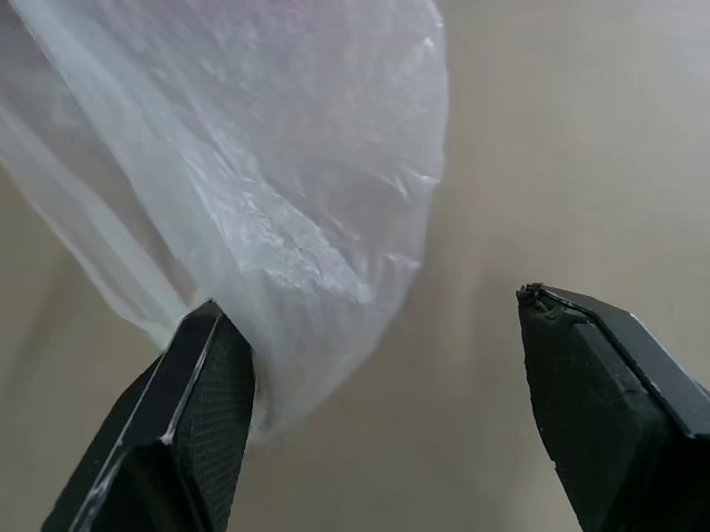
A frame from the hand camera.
<question>What's the z-distance of pixel (567, 247) from the camera? (Unit: centimetres) Just the number.</question>
<answer>12.3</answer>
<question>How far does pixel (511, 232) lie from the point of view of this shot? (Unit: centimetres) Just the number.</question>
<answer>12.3</answer>
<question>Nearer to camera: pixel (527, 285), or pixel (503, 198)?</question>
<answer>pixel (527, 285)</answer>
<question>Compute the depth of pixel (466, 290) in camera coordinates. (Unit: centimetres) Just the number.</question>
<answer>11.3</answer>
<question>I'm checking: pixel (294, 233) further than 20 centimetres from the camera? Reply YES or NO.</question>
<answer>NO</answer>
<question>Depth estimate for pixel (352, 299), please. (Unit: centimetres) Just the number.</question>
<answer>9.8</answer>
